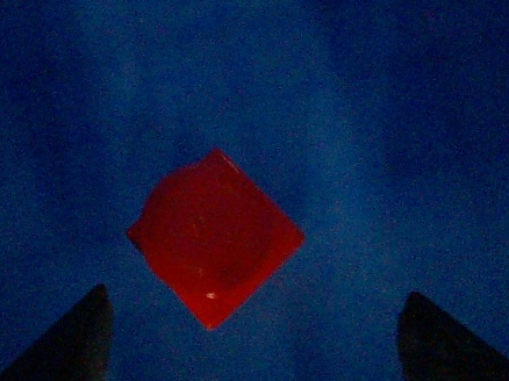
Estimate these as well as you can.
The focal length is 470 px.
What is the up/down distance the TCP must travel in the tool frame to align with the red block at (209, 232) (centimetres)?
Up 0.5 centimeters.
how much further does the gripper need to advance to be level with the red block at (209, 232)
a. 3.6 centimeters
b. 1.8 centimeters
b
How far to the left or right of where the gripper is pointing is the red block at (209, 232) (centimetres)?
Left 1.0 centimeters.
